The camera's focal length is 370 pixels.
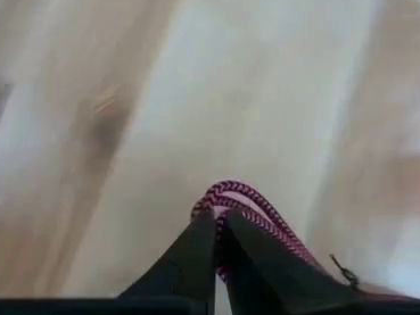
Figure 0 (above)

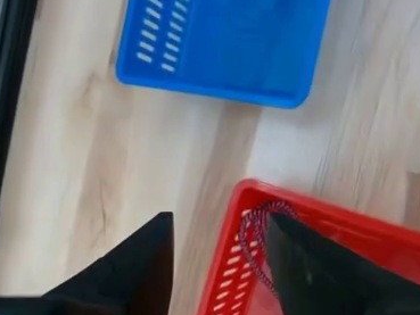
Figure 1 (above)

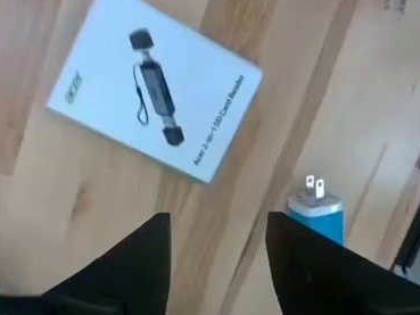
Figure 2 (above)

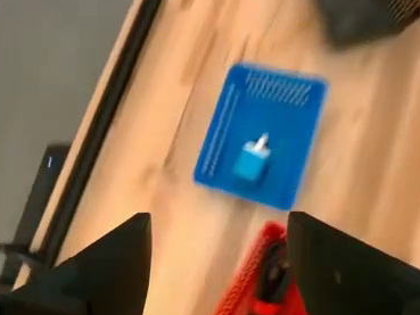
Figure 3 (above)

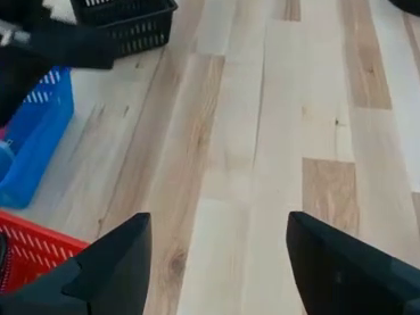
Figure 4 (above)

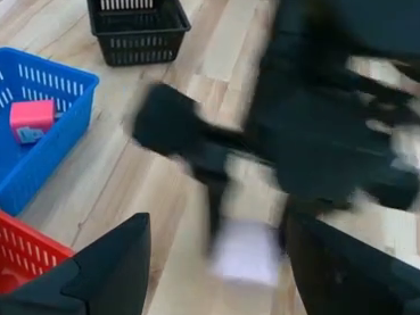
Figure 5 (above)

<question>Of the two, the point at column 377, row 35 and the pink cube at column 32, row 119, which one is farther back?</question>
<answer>the pink cube at column 32, row 119</answer>
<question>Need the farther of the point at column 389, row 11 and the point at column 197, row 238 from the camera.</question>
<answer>the point at column 197, row 238</answer>
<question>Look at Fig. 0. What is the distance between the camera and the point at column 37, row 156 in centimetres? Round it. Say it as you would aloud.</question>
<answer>thirteen centimetres</answer>
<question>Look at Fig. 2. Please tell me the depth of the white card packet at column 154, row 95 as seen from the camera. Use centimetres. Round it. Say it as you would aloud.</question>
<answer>twenty-four centimetres</answer>
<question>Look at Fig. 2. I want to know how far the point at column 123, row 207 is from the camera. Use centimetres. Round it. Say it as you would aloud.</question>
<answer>twenty-six centimetres</answer>
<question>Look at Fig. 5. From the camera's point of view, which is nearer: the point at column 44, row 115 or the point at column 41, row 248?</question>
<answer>the point at column 41, row 248</answer>
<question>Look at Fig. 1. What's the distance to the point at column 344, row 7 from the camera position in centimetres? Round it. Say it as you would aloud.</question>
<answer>twenty-three centimetres</answer>
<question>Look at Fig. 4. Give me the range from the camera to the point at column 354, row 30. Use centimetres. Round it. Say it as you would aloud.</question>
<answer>forty-eight centimetres</answer>
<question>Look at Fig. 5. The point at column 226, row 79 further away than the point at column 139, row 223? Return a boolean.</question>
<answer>true</answer>
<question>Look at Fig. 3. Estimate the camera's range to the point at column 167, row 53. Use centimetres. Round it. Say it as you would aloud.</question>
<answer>fifty-four centimetres</answer>
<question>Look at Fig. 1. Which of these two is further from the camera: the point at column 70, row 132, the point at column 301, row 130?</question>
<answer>the point at column 70, row 132</answer>
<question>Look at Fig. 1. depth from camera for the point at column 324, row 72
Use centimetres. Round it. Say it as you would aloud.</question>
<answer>twenty-three centimetres</answer>
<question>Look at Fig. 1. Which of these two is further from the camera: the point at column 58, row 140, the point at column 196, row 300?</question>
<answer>the point at column 58, row 140</answer>
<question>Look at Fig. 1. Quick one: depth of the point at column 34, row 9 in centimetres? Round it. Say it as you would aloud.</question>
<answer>thirty-three centimetres</answer>
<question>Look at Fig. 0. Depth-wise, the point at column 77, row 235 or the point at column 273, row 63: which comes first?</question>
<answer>the point at column 77, row 235</answer>
